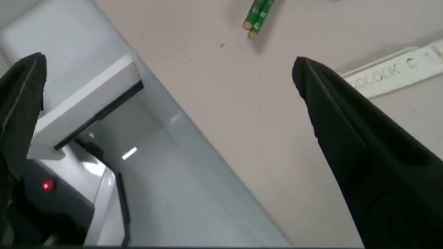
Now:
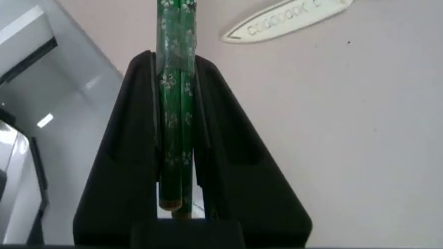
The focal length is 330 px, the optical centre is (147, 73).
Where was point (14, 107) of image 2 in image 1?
[102, 141]
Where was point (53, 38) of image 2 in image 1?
[140, 81]
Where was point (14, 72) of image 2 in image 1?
[105, 112]
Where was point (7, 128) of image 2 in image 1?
[96, 162]
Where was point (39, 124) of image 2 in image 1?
[124, 157]
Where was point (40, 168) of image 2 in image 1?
[124, 202]
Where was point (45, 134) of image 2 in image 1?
[129, 169]
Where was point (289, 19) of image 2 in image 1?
[378, 81]
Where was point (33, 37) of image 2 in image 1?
[123, 82]
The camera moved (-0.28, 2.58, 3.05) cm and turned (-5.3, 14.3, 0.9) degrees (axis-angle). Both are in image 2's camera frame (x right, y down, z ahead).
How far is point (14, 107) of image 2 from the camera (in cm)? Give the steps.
Same point in image 1: (102, 141)
Lens distortion: small
Without the rotation = (102, 141) rotated by (5.3, -14.3, -0.9) degrees = (16, 114)
Shift in y = 114 - 107 = 7 px, too small to triangulate
Estimated depth ≈ 96.6 cm
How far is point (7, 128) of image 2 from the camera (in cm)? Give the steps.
Same point in image 1: (96, 162)
Lens distortion: small
Without the rotation = (96, 162) rotated by (5.3, -14.3, -0.9) degrees = (10, 137)
Shift in y = 137 - 128 = 9 px, too small to triangulate
Estimated depth ≈ 77.3 cm
